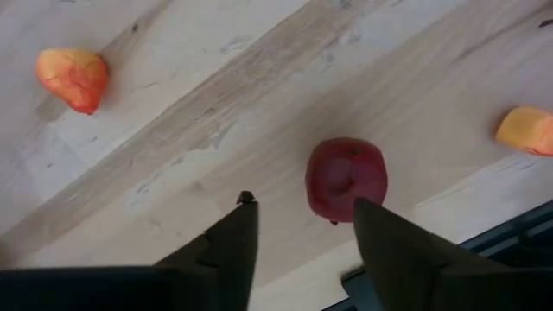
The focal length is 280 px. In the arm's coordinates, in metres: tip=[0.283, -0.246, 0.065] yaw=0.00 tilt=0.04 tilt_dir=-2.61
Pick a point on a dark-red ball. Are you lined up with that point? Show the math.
Dark-red ball: at (346, 176)
Where the gripper would land: (298, 147)
Offset right in the image ≈ 0.021 m
Offset up in the image ≈ 0.001 m
Image right, in the arm's axes = (cos(yaw), sin(yaw)) = (cos(0.00), sin(0.00)) = (1.000, 0.000)
Image up, in the arm's axes = (-sin(yaw), cos(yaw)) = (0.000, 1.000)
Move = offset right · image right + offset up · image up = 0.021 · (1.000, 0.000) + 0.001 · (0.000, 1.000) = (0.021, 0.001) m
New position = tip + move = (0.283, -0.246) + (0.021, 0.001) = (0.304, -0.245) m
Distance to move = √(0.021² + 0.001²) = 0.021 m
Lined up (within 0.02 m)? 0.021 ≥ 0.02, so no
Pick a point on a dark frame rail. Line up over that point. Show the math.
Dark frame rail: at (484, 246)
Where the gripper would land: (298, 147)
Offset right in the image ≈ 0.129 m
Offset up in the image ≈ -0.070 m
Image right, in the arm's axes = (cos(yaw), sin(yaw)) = (cos(0.00), sin(0.00)) = (1.000, 0.000)
Image up, in the arm's axes = (-sin(yaw), cos(yaw)) = (0.000, 1.000)
Move = offset right · image right + offset up · image up = 0.129 · (1.000, 0.000) + (-0.070) · (0.000, 1.000) = (0.129, -0.070) m
New position = tip + move = (0.283, -0.246) + (0.129, -0.070) = (0.412, -0.316) m
Distance to move = √(0.129² + (-0.070)²) = 0.147 m
Lined up before the move (within 0.02 m)? 0.147 ≥ 0.02, so no
